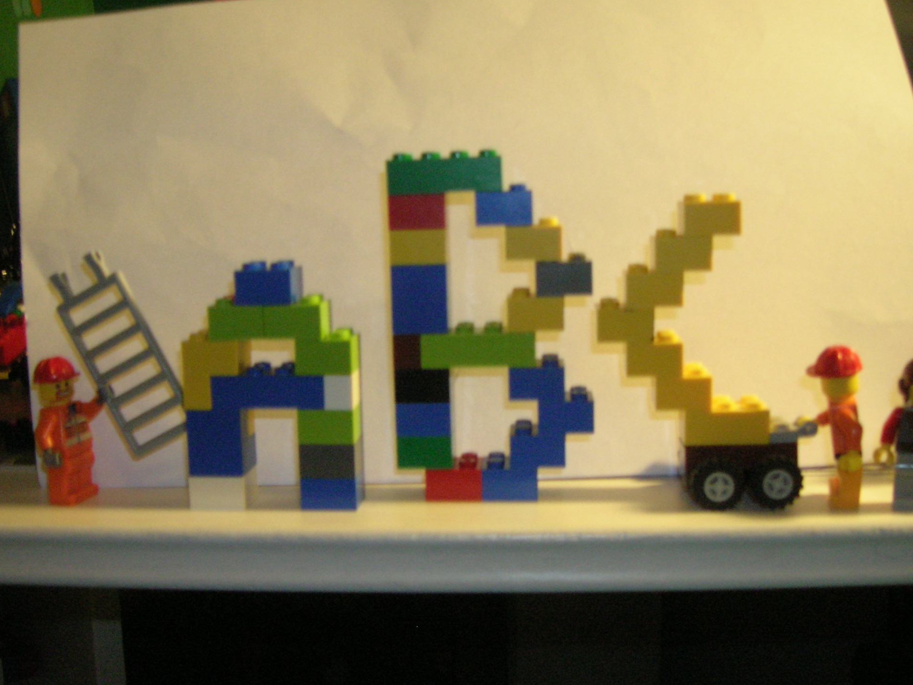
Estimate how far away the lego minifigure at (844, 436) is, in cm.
28.8
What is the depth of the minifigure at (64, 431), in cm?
31.6
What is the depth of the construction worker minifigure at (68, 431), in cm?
31.6
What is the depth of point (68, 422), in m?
0.308
